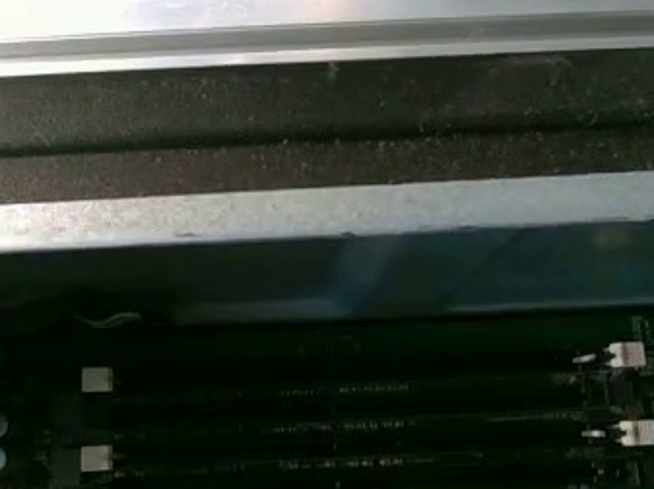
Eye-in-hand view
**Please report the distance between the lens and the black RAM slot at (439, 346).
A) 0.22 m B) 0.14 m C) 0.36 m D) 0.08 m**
A

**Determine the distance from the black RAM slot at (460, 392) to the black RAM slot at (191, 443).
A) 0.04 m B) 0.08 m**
B

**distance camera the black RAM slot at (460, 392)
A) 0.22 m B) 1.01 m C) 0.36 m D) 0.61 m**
A

